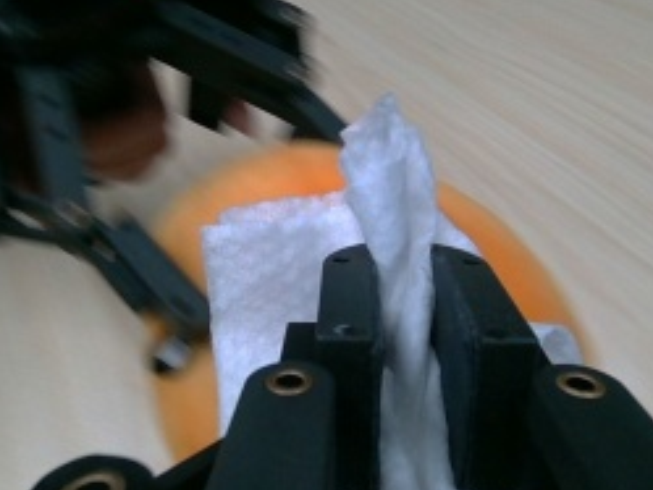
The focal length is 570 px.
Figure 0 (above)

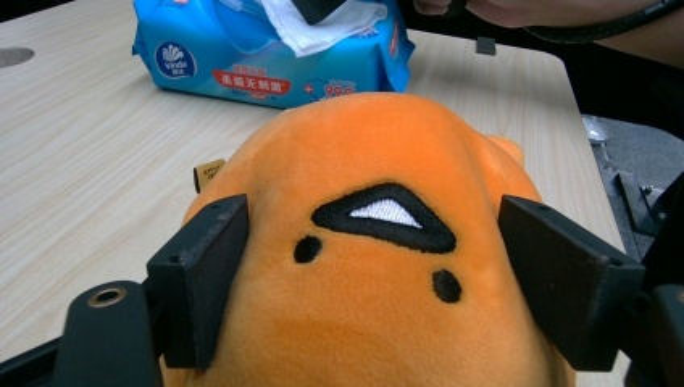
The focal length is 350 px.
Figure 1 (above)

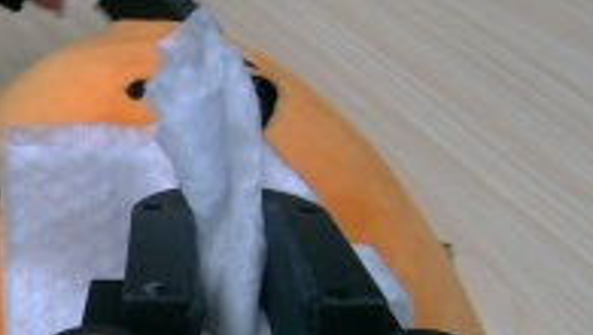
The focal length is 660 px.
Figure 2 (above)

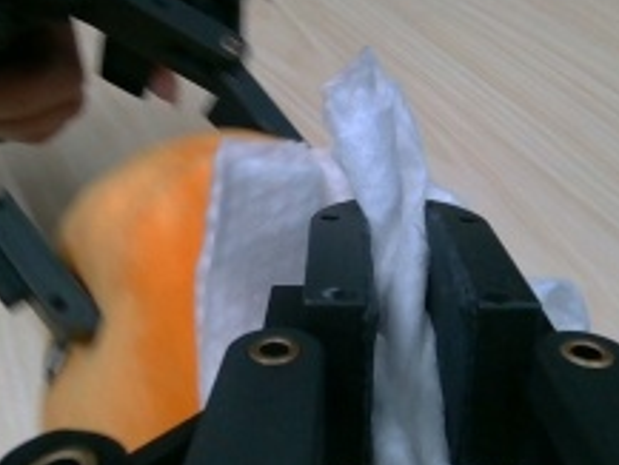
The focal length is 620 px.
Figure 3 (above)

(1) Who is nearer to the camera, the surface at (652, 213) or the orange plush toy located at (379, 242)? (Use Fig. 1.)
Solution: orange plush toy located at (379, 242)
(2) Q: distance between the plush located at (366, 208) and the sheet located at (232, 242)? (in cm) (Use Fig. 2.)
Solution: 4.4
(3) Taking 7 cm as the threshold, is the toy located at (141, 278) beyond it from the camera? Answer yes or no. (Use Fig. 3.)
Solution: Yes
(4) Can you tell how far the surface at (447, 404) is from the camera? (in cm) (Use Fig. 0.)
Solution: 8.3
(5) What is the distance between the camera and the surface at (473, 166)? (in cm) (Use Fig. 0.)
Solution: 31.0
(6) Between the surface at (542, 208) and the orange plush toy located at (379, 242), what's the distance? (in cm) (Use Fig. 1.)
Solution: 4.3
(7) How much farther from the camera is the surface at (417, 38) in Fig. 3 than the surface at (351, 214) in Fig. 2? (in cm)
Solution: 23.0
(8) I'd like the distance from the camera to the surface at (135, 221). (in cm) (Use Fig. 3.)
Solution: 12.1
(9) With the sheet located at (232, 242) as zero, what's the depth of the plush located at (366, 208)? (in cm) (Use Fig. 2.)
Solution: 3.8
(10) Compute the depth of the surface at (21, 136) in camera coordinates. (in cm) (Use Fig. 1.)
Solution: 24.2
